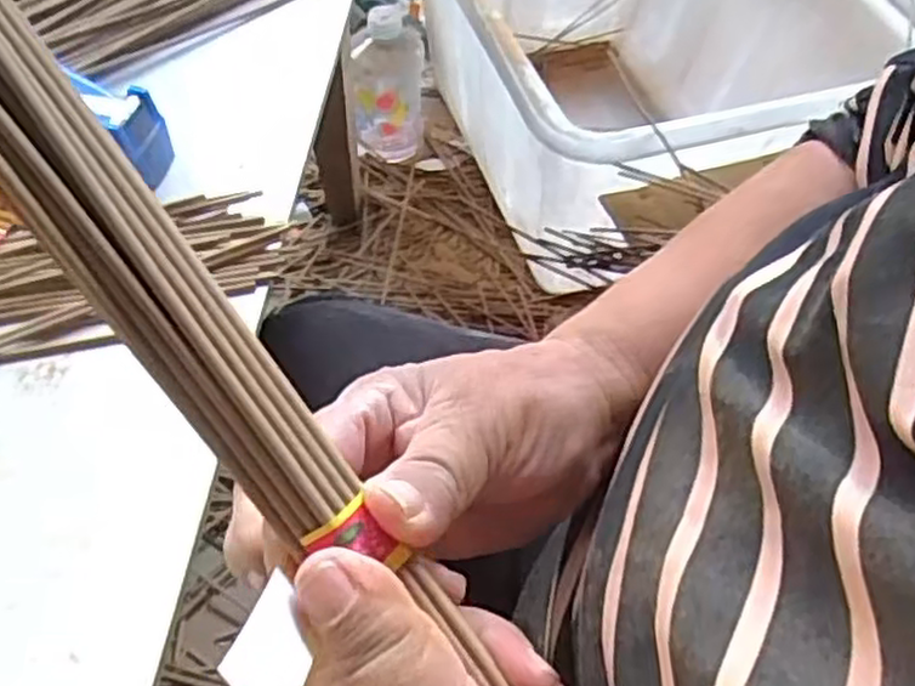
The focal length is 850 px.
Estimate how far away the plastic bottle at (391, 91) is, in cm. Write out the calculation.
Edges: (387, 4), (387, 161)
Actual size ≈ 20.1 cm
Size in pixels = 161 − 4 = 157 px
Depth = focal length × actual size / size in pixels = 850 × 20.1 / 157 = 108.8 cm
